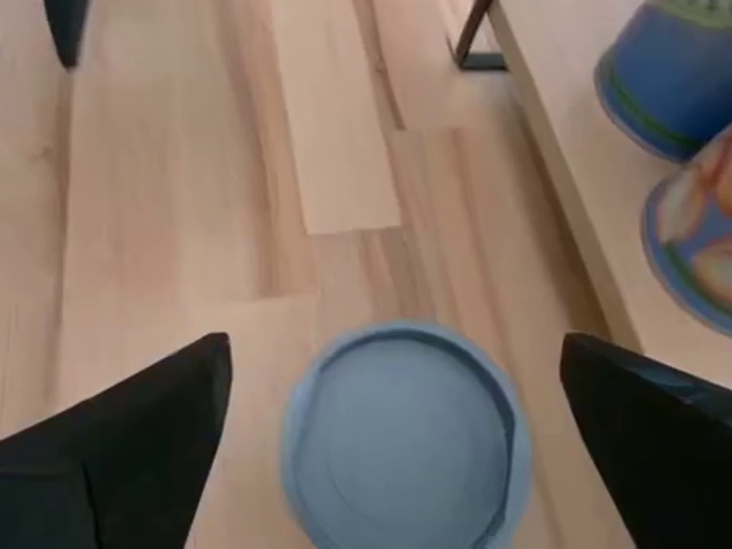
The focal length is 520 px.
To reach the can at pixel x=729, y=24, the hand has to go right.
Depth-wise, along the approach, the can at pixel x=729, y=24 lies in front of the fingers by 3in.
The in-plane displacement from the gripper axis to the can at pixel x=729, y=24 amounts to 4in right and 3in up.
